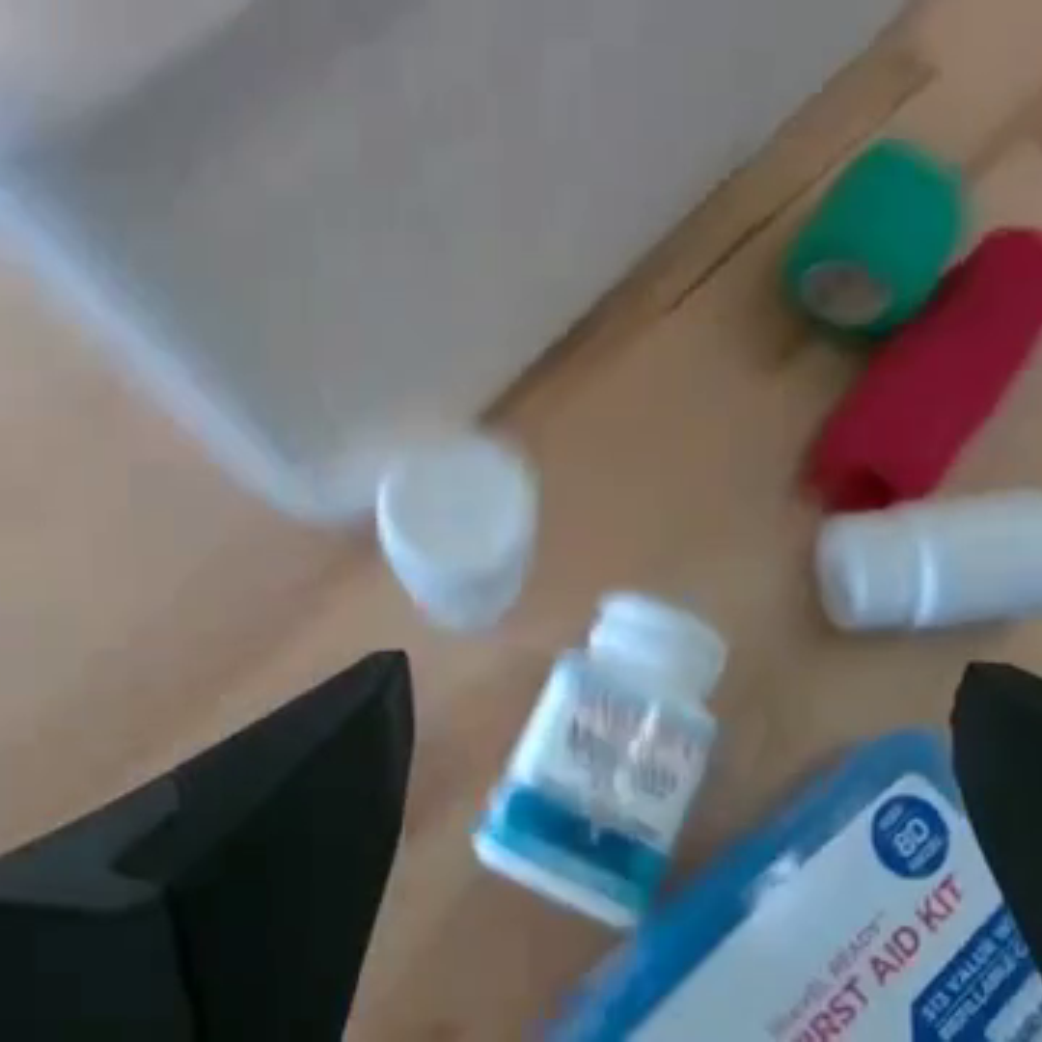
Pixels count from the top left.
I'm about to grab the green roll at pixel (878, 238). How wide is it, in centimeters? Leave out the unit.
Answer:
4.8
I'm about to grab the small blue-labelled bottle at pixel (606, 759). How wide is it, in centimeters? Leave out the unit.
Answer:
4.9
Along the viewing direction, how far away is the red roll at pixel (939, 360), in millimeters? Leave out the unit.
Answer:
304
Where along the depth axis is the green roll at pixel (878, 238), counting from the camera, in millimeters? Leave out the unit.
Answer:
302
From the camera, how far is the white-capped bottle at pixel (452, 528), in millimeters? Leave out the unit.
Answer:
234
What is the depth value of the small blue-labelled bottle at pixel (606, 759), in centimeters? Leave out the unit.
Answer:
25.0
